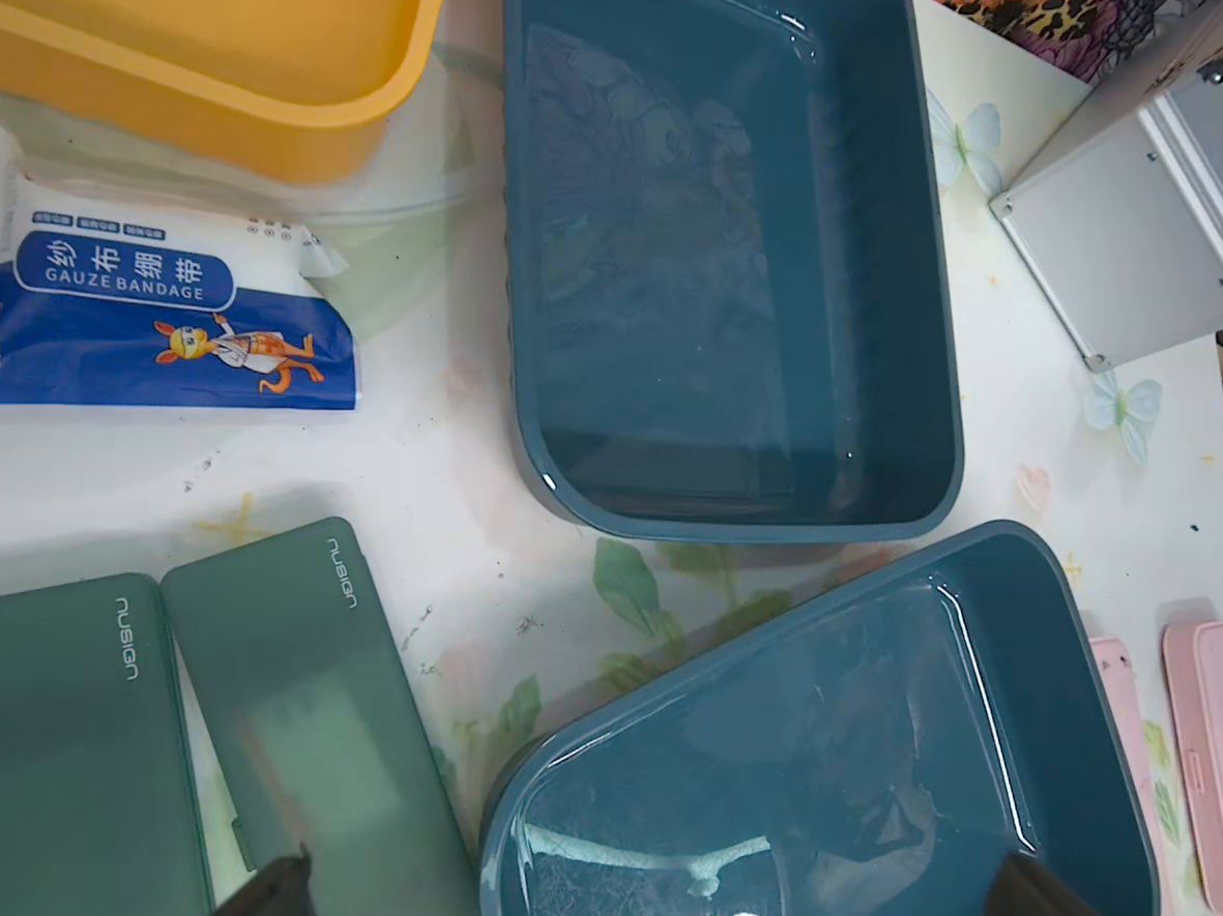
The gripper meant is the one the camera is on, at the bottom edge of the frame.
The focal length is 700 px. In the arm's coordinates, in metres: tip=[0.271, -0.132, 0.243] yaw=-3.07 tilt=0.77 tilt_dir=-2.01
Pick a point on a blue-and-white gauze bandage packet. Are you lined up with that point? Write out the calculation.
Blue-and-white gauze bandage packet: pixel (115, 312)
Spot straight below the gripper: (426, 723)
Error right in the picture ≈ -0.119 m
Error up in the picture ≈ 0.143 m
Picture right, in the arm's axes = (cos(yaw), sin(yaw)) = (cos(-3.07), sin(-3.07)) = (-0.997, -0.072)
Picture up, in the arm's axes = (-sin(yaw), cos(yaw)) = (0.072, -0.997)
Move = error right * picture right + error up * picture up = -0.119 * (-0.997, -0.072) + 0.143 * (0.072, -0.997) = (0.129, -0.134) m
Target = tip + move = (0.271, -0.132) + (0.129, -0.134) = (0.400, -0.266) m
Length of the move = sqrt(0.129^2 + (-0.134)^2) = 0.186 m
Lined up (within 0.02 m)? 0.186 >= 0.02, so no
